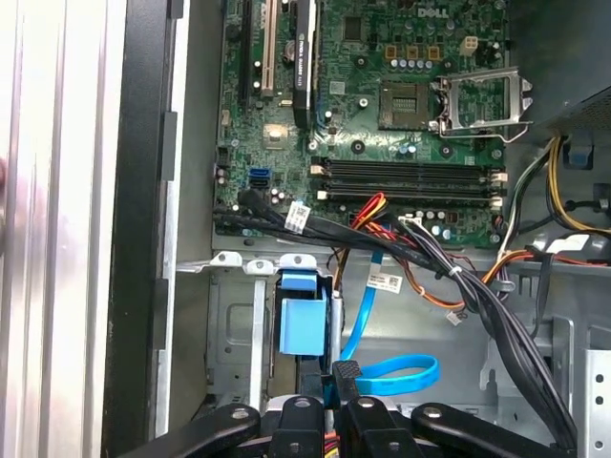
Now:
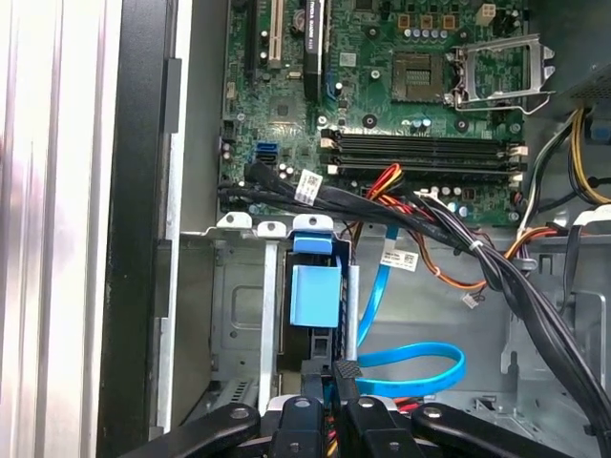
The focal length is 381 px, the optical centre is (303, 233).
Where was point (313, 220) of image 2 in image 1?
[298, 259]
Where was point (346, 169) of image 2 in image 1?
[334, 195]
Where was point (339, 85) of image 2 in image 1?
[328, 113]
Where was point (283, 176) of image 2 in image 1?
[274, 200]
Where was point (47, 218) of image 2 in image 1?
[49, 237]
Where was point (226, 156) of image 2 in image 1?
[221, 181]
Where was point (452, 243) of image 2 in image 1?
[434, 268]
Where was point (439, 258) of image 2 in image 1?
[424, 278]
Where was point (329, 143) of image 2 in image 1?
[319, 170]
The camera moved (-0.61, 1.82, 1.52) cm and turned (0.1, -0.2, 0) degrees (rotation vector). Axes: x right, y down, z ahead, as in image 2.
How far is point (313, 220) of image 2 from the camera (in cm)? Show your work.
In image 1: (298, 259)
Lens distortion: small
Without the rotation = (298, 259) rotated by (-0.1, 0.2, 0) degrees = (299, 260)
Shift in y = 260 - 220 = 40 px
Pixels from centre = 260 - 233 = 27 px
Depth = (focal length × move down - pixels from centre × move ahead) / shift = (381 × 1.82 - 27 × 1.52) / 40 = (693.42 - 41.04) / 40 = 652.38 / 40 = 16.3 cm
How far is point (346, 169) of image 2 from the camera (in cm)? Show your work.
In image 1: (334, 195)
Lens distortion: small
Without the rotation = (334, 195) rotated by (-0.1, 0.2, 0) degrees = (335, 196)
Shift in y = 196 - 169 = 27 px
Pixels from centre = 196 - 233 = -37 px
Depth = (focal length × move down - pixels from centre × move ahead) / shift = (381 × 1.82 - (-37) × 1.52) / 27 = (693.42 - (-56.24)) / 27 = 749.66 / 27 = 27.8 cm
